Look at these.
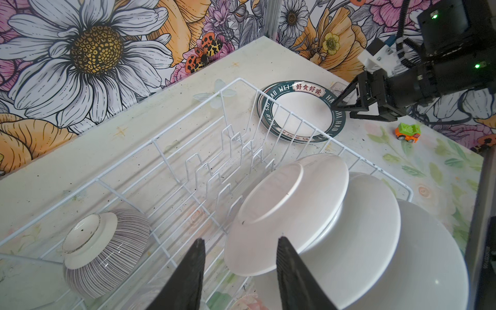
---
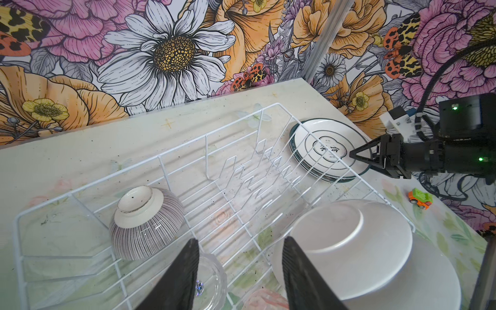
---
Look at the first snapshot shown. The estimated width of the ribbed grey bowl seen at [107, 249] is 3.8 inches.
